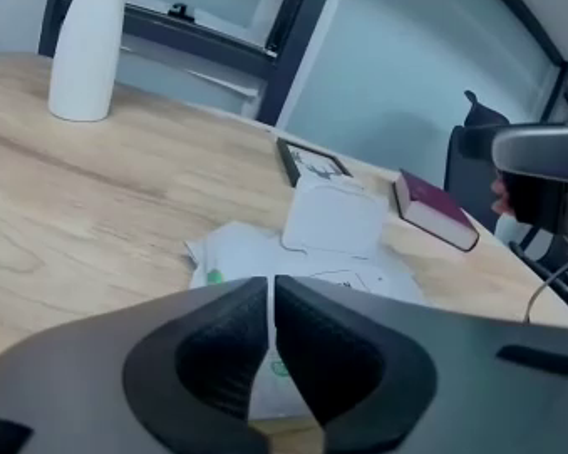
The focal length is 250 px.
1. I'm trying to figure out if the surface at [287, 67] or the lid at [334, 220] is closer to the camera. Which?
the lid at [334, 220]
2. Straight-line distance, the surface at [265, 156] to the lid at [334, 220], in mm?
289 mm
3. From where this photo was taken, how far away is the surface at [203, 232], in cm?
23.2 cm
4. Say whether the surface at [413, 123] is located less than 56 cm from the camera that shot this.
no
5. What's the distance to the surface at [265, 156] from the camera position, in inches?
17.3 in
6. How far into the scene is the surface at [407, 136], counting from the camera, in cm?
109.4 cm
